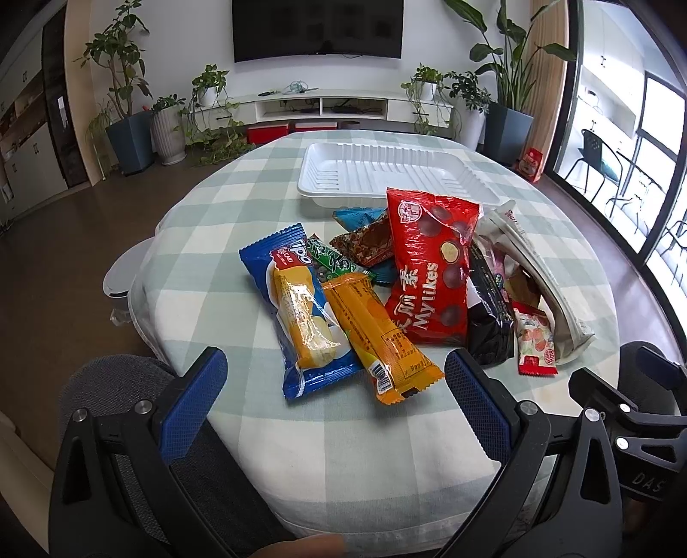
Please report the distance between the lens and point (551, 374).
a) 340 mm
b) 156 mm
b
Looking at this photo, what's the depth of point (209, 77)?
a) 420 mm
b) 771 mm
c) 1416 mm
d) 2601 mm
c
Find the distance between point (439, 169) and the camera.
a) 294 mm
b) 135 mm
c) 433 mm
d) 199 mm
c
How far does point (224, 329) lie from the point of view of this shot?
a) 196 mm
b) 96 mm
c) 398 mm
a
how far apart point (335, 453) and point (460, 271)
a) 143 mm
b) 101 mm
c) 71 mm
a
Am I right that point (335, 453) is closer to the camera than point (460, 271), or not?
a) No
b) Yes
b
